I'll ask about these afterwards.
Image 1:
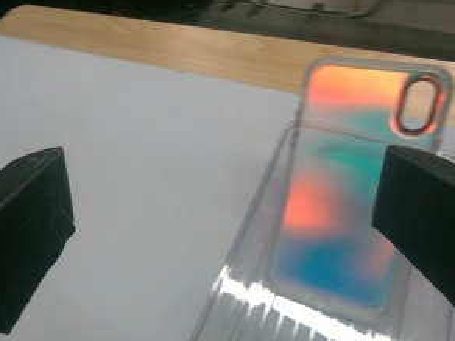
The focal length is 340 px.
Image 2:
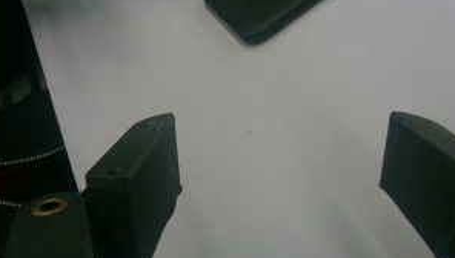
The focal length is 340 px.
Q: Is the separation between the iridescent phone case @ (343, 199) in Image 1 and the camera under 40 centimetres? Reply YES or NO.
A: YES
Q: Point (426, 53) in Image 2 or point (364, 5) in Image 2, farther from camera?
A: Point (364, 5) in Image 2
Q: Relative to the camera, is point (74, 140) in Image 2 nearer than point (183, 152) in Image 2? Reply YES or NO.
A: NO
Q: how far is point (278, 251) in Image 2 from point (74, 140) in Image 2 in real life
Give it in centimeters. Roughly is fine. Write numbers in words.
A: Seventeen centimetres
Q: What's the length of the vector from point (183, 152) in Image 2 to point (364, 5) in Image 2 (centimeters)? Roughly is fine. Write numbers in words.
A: Fifteen centimetres
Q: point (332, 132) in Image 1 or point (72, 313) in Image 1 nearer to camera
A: Point (332, 132) in Image 1
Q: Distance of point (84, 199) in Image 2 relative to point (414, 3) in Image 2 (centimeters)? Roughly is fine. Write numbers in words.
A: Twenty-one centimetres
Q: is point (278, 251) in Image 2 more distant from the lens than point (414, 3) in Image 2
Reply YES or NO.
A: NO
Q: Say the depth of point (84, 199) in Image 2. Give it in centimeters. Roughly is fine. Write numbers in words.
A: Seven centimetres
